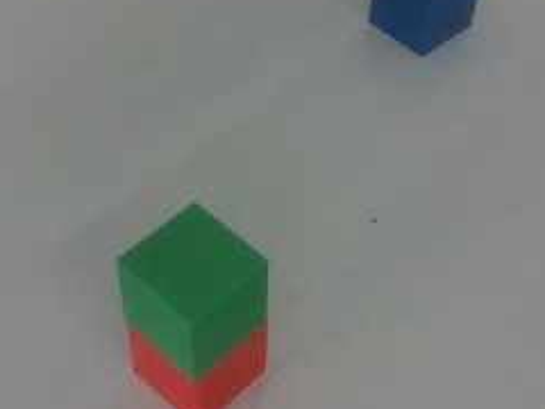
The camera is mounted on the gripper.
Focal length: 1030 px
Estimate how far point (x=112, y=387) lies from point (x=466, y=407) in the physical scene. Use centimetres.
18.9 cm

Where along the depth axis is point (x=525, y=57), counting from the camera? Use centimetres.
73.2 cm

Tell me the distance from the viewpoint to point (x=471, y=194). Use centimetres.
64.8 cm

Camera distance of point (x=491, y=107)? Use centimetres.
69.8 cm

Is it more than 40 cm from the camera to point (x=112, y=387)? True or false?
true

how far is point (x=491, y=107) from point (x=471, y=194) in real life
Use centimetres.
8.0 cm

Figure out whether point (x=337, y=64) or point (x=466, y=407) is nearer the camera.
point (x=466, y=407)

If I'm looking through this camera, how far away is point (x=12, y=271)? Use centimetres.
60.4 cm

